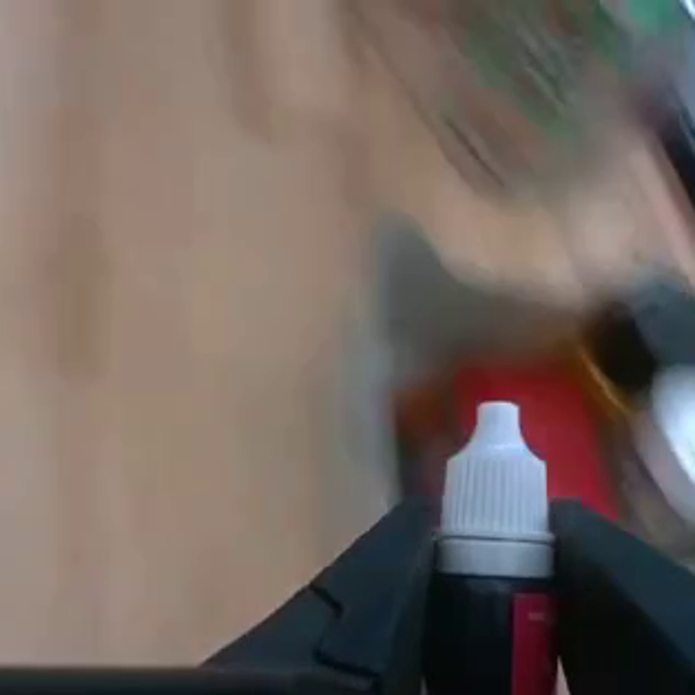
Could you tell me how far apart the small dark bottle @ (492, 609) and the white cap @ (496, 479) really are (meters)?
0.017
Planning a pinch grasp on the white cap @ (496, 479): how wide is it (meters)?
0.014
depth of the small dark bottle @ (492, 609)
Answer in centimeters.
9.1
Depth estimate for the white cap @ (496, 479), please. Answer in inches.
3.9
